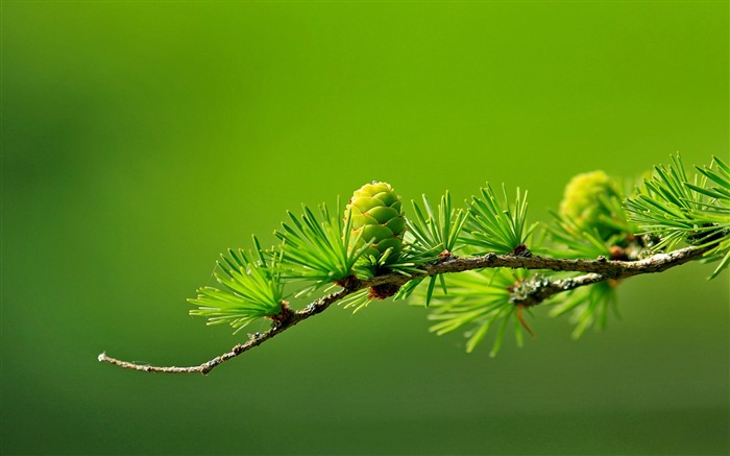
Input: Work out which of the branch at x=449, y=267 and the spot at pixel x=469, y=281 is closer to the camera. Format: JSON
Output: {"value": "branch at x=449, y=267"}
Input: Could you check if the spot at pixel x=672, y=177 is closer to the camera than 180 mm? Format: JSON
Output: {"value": false}
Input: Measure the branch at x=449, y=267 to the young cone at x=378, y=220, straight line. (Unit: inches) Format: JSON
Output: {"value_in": 1.1}
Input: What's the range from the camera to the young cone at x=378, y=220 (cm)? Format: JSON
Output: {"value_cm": 34.6}
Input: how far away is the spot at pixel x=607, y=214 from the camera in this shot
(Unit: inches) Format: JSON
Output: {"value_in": 17.0}
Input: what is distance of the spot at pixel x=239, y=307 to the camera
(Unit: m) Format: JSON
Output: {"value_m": 0.343}
